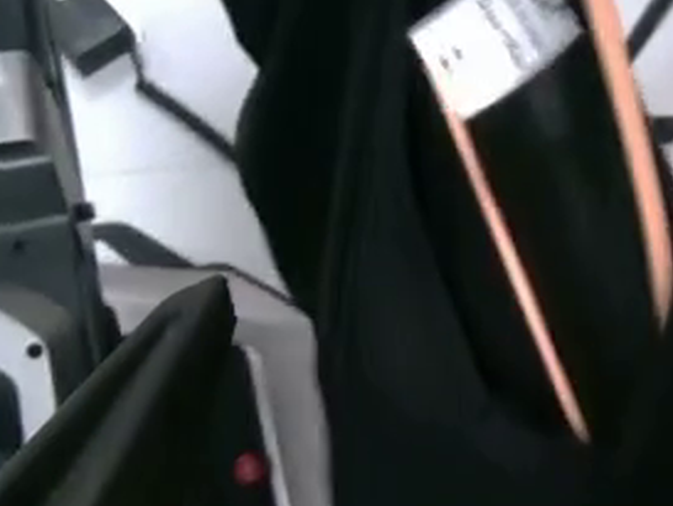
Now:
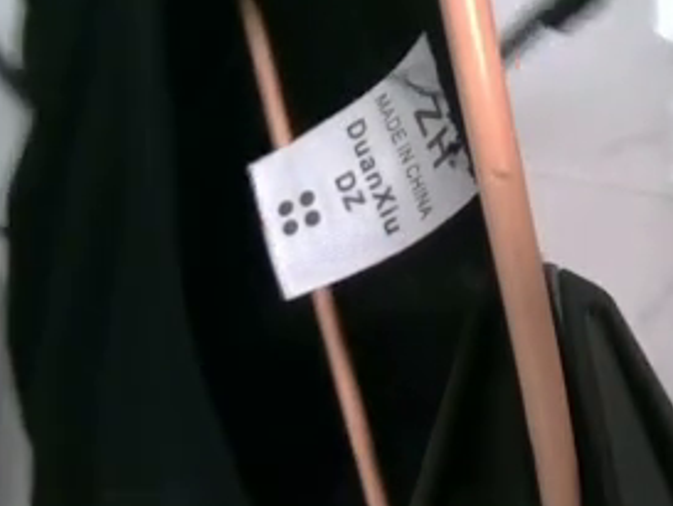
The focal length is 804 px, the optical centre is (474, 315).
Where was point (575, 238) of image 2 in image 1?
out of view
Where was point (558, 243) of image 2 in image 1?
out of view
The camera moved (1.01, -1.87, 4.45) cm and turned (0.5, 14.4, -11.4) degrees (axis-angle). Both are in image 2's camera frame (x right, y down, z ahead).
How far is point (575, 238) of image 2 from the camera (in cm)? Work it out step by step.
Match in image 1: out of view, so can't triangulate
Depth by eye ≈ 141.3 cm
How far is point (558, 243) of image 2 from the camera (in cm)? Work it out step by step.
Match in image 1: out of view, so can't triangulate
Depth by eye ≈ 138.4 cm
